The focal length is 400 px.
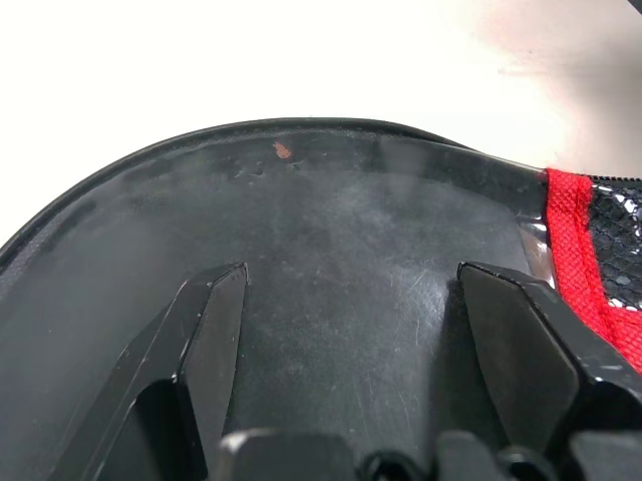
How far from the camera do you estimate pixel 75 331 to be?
3.99 inches

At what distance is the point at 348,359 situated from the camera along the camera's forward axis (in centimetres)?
9.7

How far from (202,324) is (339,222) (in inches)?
2.42

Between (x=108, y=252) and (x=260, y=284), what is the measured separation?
0.152 feet

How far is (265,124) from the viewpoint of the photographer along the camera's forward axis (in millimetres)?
136

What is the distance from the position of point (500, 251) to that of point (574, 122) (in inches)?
3.15

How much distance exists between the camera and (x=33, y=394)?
0.304 ft

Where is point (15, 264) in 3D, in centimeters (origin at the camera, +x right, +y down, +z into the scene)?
(-8.7, 0.6, 11.1)

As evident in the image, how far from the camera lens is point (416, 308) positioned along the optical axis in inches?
4.13

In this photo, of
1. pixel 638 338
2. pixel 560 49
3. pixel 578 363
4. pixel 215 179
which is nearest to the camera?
pixel 578 363

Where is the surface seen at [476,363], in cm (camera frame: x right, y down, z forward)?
(3.8, 3.0, 9.6)

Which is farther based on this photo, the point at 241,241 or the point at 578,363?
the point at 241,241

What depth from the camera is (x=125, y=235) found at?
0.12 m

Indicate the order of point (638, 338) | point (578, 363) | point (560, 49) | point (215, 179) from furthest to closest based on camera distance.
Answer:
point (560, 49), point (215, 179), point (638, 338), point (578, 363)

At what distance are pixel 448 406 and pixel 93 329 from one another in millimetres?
90

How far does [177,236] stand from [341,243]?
0.162 feet

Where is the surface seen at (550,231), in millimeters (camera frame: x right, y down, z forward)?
(67, -3, 115)

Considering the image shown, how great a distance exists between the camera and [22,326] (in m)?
0.10

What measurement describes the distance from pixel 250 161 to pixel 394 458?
10.1 cm

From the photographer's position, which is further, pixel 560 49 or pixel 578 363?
pixel 560 49

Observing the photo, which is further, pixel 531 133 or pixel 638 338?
pixel 531 133

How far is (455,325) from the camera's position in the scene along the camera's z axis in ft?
0.33

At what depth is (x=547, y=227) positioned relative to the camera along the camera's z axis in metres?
0.12
